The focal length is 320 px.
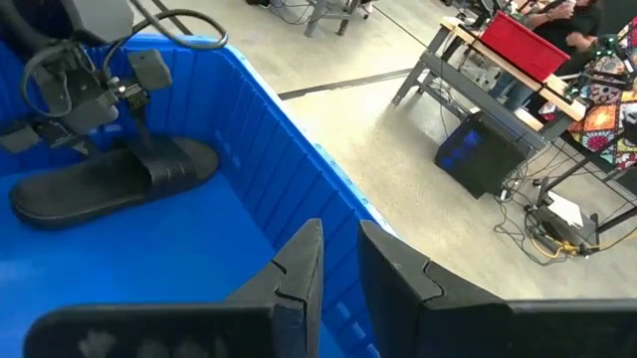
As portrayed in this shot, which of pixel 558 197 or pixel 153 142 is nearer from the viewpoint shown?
pixel 153 142

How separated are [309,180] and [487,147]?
2.388 meters

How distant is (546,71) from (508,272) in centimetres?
139.0

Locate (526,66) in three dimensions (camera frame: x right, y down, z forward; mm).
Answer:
(1471, -779, 2264)

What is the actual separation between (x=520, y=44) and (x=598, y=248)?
1713mm

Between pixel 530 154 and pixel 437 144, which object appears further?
pixel 437 144

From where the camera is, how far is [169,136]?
539 mm

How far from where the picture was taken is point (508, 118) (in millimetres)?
2461

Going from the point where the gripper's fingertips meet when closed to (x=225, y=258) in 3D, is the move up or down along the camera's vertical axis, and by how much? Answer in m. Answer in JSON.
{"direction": "down", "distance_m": 0.102}

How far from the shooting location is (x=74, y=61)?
1.050 feet

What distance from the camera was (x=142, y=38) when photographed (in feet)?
1.379

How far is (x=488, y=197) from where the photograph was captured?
8.769 ft

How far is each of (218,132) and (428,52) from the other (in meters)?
2.768

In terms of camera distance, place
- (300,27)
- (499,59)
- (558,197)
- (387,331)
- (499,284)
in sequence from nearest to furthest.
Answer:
(387,331) < (499,284) < (499,59) < (558,197) < (300,27)

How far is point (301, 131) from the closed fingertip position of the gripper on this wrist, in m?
0.328

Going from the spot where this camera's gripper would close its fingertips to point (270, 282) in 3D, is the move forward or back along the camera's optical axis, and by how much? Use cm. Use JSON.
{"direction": "back", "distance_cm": 4.4}

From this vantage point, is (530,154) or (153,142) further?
(530,154)

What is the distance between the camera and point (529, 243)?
2.464m

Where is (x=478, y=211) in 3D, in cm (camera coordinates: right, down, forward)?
(123.9, 26.5, 248.4)

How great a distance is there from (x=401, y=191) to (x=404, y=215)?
0.729ft

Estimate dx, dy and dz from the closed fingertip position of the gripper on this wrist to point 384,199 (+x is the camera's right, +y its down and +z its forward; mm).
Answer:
(434, 129, 2024)

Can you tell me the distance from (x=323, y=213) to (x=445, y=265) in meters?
1.770

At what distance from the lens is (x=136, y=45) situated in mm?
418

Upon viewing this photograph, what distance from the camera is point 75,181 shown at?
1.418 feet

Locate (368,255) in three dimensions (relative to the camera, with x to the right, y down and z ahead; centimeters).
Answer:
(1.5, 2.2, 9.2)

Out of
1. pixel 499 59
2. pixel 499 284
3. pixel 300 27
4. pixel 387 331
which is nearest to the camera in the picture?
pixel 387 331

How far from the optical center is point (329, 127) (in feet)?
8.031
